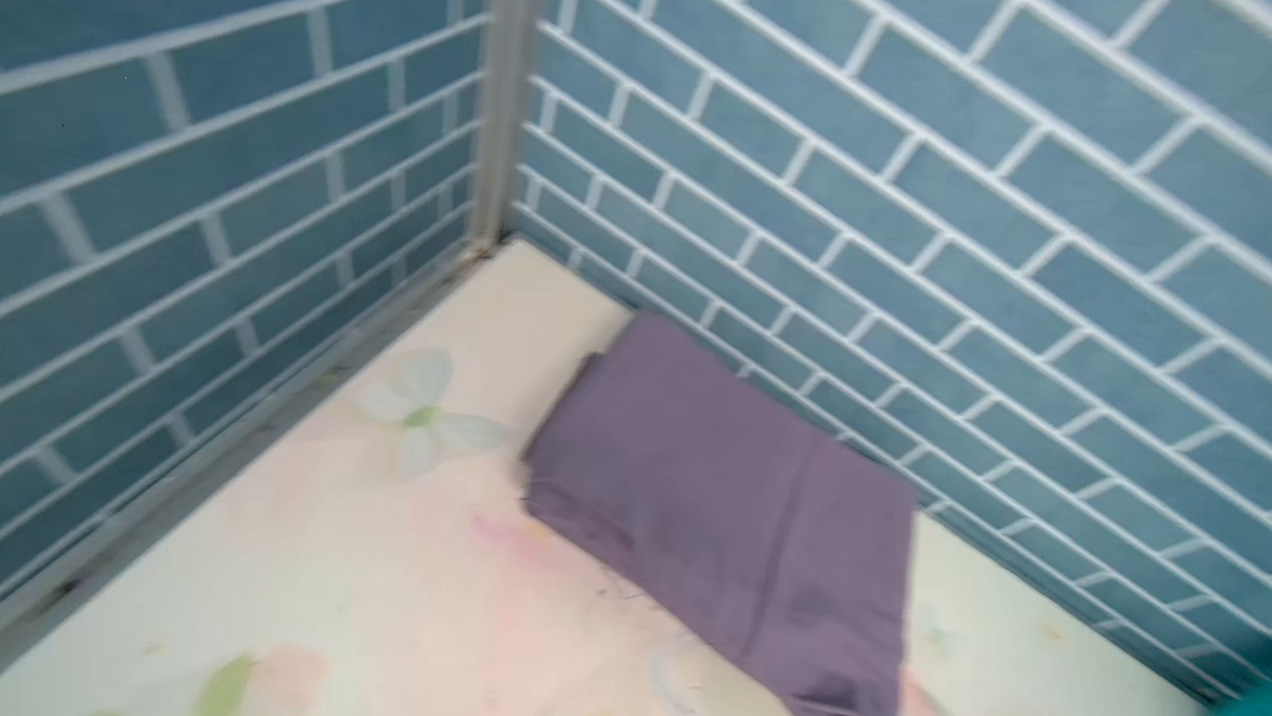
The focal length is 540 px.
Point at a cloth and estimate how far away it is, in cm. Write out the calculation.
Location: (686, 479)
Edges: (575, 380), (902, 651)
Apparent size = √((902 - 575)² + (651 - 380)²) = 425 px
Real size ≈ 33.2 cm
Depth = focal length · real size / apparent size = 540 · 33.2 / 425 = 42.2 cm
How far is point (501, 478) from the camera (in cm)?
42.3
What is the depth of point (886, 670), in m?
0.422
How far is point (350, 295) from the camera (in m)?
0.468
